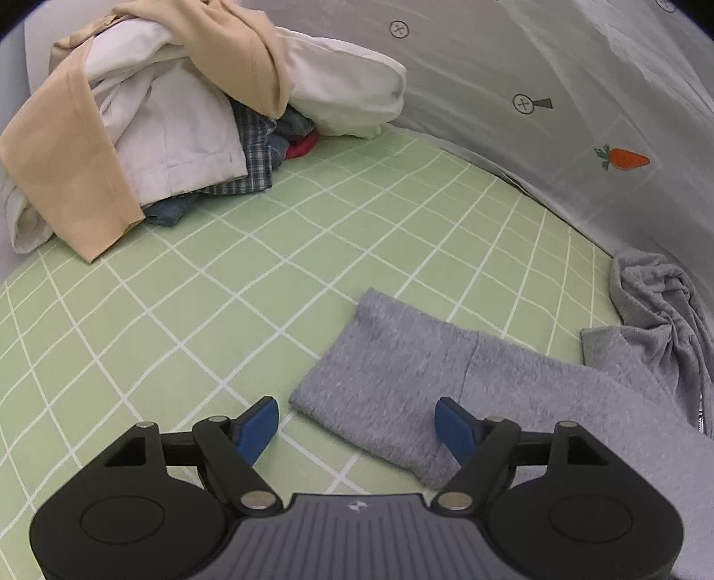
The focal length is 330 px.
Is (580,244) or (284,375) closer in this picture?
(284,375)

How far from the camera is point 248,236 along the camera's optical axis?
0.753ft

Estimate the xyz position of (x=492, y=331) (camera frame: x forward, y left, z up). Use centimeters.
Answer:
(20.9, -9.2, -0.6)

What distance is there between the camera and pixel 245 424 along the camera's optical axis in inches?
4.19

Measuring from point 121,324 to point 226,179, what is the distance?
0.136 metres

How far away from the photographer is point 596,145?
10.68 inches

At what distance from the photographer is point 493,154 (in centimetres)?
36.5

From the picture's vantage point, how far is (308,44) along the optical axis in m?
0.223

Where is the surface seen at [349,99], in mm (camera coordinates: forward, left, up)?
(261, 5, 208)

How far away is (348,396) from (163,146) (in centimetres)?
23.3

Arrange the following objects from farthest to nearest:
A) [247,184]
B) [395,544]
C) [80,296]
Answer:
[247,184], [80,296], [395,544]

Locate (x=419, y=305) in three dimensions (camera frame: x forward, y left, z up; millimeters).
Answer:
(213, -42, 11)

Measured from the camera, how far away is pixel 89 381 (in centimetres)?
14.3

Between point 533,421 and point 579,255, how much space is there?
24.0cm

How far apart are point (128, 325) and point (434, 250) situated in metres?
0.224

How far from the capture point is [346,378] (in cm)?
16.8

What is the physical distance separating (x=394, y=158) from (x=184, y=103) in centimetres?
23.5

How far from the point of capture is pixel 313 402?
0.156m

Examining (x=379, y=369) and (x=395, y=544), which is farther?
(x=379, y=369)

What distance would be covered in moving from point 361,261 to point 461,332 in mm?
85

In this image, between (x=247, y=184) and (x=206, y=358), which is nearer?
(x=206, y=358)

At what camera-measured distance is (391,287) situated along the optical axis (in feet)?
0.719

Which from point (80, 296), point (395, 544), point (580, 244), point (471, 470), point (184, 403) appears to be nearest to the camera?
point (395, 544)
